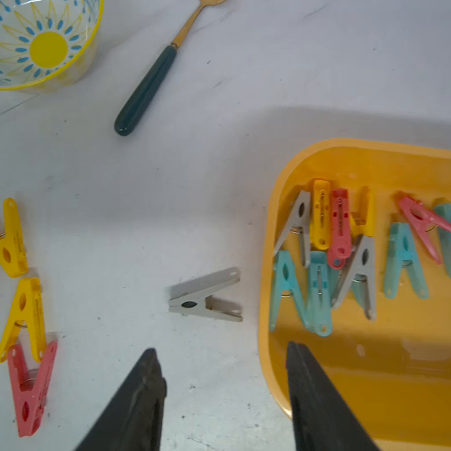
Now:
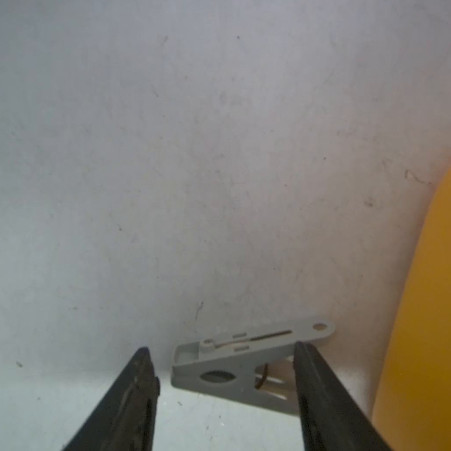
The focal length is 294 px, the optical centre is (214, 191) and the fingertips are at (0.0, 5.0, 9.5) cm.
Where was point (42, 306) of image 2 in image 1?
[109, 287]
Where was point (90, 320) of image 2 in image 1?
[131, 290]
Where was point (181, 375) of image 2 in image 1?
[173, 306]
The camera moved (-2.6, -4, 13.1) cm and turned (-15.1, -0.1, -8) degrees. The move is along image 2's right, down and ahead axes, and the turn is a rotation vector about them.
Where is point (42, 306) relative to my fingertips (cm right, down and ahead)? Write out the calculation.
Same point in image 1: (109, 287)
Lens distortion: small
Without the rotation = (109, 287) rotated by (15.1, 0.1, 8) degrees = (107, 192)
Shift in y = 192 − 306 = -114 px
Pixels from centre = 192 − 191 = 1 px
Depth = (focal length × move down − pixels from centre × move ahead) ÷ shift = (294 × (-4) − 1 × 13.1) ÷ (-114) = (-1176 − 13.1) ÷ (-114) = -1189.1 ÷ (-114) = 10.4 cm
Right of the camera ≈ -6.1 cm
Down from the camera ≈ 3.8 cm
Offset = (right, down, depth) − fingertips = (-6.1, 3.8, 10.4) − (0.0, 5.0, 9.5) = (-6.1, -1.2, 0.9) cm
Between the fingers? no
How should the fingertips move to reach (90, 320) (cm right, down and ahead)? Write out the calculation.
Same point in image 1: (131, 290)
Lens distortion: small
Without the rotation = (131, 290) rotated by (15.1, 0.1, 8) degrees = (128, 198)
Shift in y = 198 − 320 = -122 px
Pixels from centre = 198 − 191 = 7 px
Depth = (focal length × move down − pixels from centre × move ahead) ÷ shift = (294 × (-4) − 7 × 13.1) ÷ (-122) = (-1176 − 91.7) ÷ (-122) = -1267.7 ÷ (-122) = 10.4 cm
Right of the camera ≈ -4.4 cm
Down from the camera ≈ 4.3 cm
Offset = (right, down, depth) − fingertips = (-4.4, 4.3, 10.4) − (0.0, 5.0, 9.5) = (-4.4, -0.7, 0.9) cm
Between the fingers? maybe
